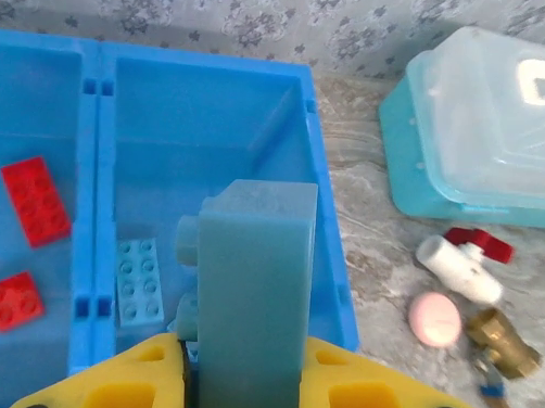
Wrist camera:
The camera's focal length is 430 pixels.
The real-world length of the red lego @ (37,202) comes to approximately 6.6 centimetres.
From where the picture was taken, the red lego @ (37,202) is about 31.7 centimetres away.
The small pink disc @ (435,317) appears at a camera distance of 38.2 centimetres.
